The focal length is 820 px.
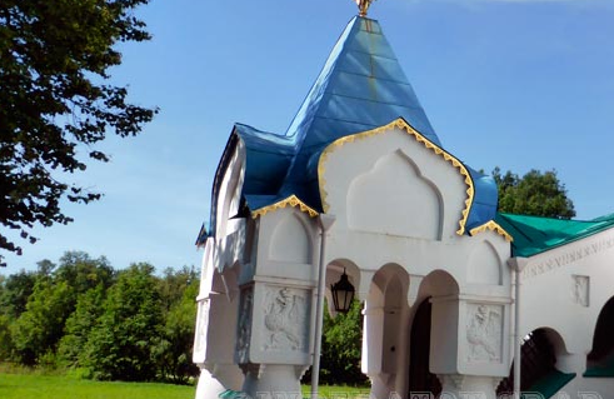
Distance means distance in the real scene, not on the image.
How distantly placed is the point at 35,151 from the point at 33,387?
28107 mm

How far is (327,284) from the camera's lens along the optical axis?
15171 mm

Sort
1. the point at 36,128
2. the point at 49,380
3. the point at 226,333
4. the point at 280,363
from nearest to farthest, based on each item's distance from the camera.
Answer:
1. the point at 36,128
2. the point at 280,363
3. the point at 226,333
4. the point at 49,380

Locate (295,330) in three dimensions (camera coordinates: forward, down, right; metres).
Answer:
(11.53, 1.83, -0.15)

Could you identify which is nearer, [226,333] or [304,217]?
[304,217]

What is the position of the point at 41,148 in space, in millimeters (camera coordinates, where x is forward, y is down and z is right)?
(10214, -618, -3158)

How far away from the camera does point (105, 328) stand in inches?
1807

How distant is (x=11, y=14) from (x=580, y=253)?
9.28 metres

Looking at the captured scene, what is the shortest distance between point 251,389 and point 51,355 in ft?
162

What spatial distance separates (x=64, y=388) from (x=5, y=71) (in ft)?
93.6

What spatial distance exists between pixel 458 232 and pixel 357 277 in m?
1.71

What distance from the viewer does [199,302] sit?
15246mm

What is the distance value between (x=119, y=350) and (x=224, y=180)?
109 ft

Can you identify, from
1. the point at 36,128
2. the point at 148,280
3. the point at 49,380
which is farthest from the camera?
the point at 148,280

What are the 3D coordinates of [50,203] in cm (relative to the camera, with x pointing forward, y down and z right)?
(1057, 4, -316)

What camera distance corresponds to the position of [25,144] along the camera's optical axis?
9.36 m

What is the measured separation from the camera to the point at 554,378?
13.2 meters

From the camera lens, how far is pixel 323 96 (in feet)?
44.0

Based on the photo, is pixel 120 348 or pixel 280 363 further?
pixel 120 348

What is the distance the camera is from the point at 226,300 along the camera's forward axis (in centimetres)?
1428

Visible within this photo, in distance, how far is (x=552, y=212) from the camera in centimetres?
3597

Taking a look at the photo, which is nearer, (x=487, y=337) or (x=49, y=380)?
(x=487, y=337)

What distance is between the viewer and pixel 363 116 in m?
13.2
